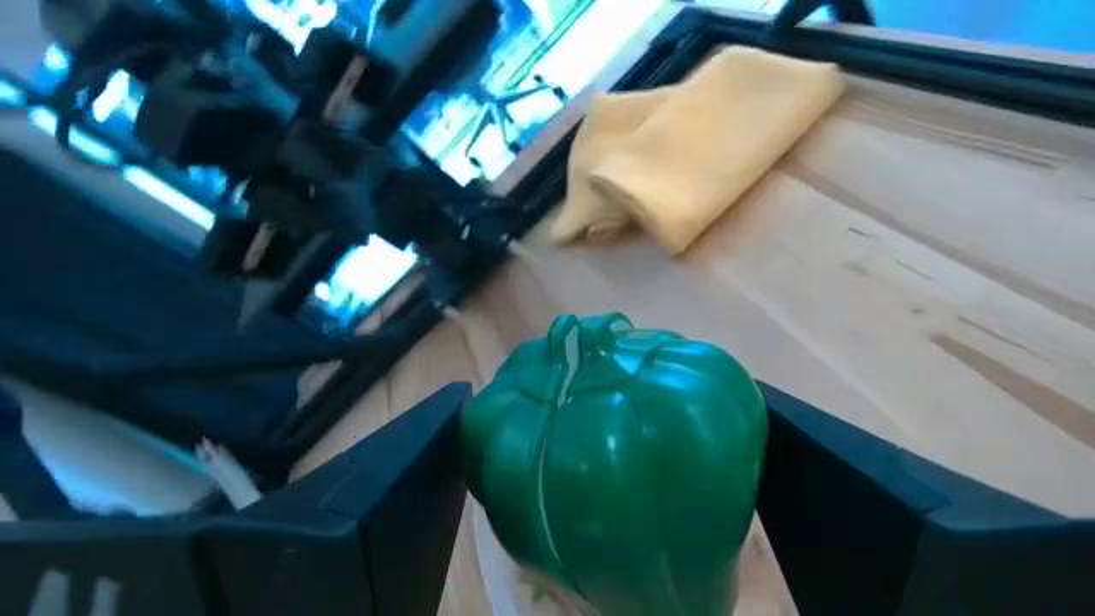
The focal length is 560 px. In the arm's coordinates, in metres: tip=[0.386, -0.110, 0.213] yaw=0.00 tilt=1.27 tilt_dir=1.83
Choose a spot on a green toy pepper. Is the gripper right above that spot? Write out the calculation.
Green toy pepper: at (616, 452)
Going straight down, the gripper lands at: (611, 406)
Offset right in the picture ≈ 0.012 m
Offset up in the picture ≈ -0.025 m
Picture right, in the arm's axes = (cos(yaw), sin(yaw)) = (cos(0.00), sin(0.00)) = (1.000, 0.000)
Picture up, in the arm's axes = (-sin(yaw), cos(yaw)) = (0.000, 1.000)
Move = offset right · picture right + offset up · picture up = 0.012 · (1.000, 0.000) + (-0.025) · (0.000, 1.000) = (0.012, -0.025) m
New position = tip + move = (0.386, -0.110) + (0.012, -0.025) = (0.398, -0.135) m
Length of the move = √(0.012² + (-0.025)²) = 0.028 m
Lined up (within 0.02 m)? 0.028 ≥ 0.02, so no
